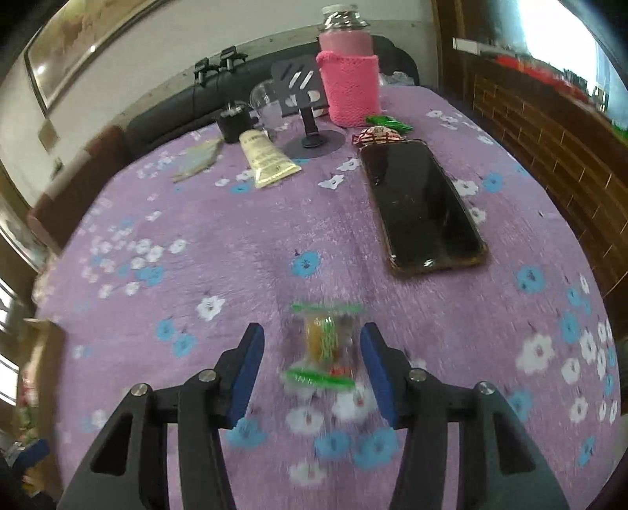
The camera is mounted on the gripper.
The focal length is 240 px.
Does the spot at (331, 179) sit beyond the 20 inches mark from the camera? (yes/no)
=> No
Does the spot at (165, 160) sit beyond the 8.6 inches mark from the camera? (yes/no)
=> Yes
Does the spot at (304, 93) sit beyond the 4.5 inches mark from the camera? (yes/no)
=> Yes
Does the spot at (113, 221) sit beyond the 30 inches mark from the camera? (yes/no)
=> No
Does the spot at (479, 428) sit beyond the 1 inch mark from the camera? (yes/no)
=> Yes
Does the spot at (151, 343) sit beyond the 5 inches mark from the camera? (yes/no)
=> Yes
